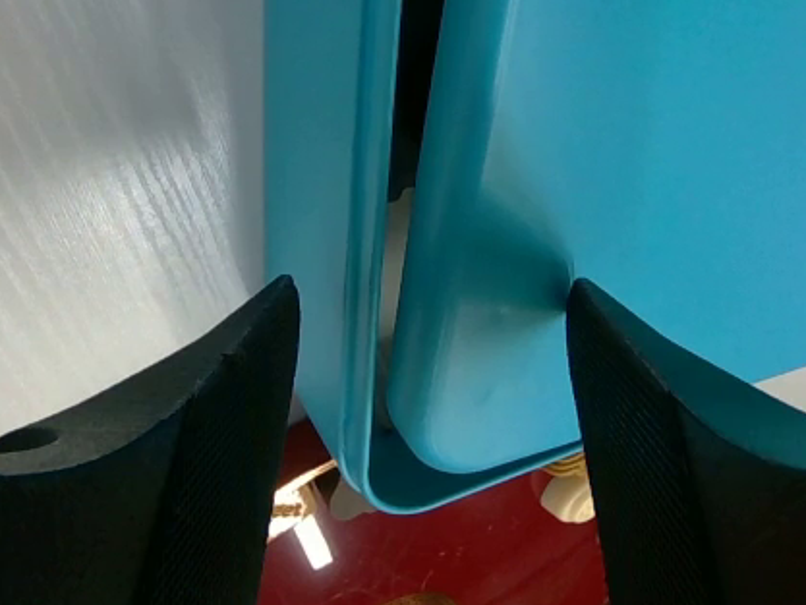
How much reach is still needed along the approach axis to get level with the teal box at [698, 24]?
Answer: About 2.7 cm.
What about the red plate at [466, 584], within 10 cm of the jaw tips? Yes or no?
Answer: No.
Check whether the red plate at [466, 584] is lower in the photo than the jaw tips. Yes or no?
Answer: Yes.
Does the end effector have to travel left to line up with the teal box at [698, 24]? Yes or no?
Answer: No.
